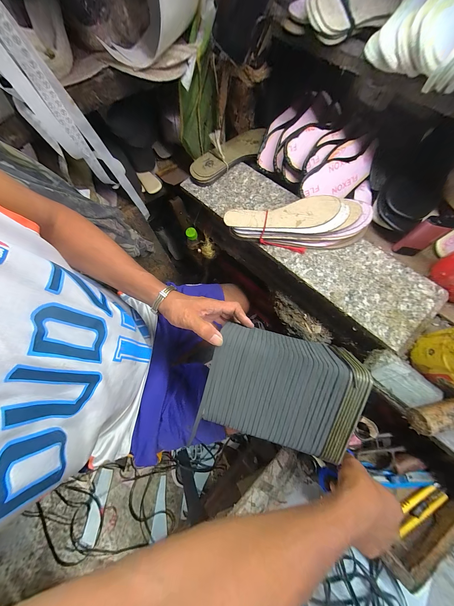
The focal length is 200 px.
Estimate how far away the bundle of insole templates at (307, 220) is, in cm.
40.9
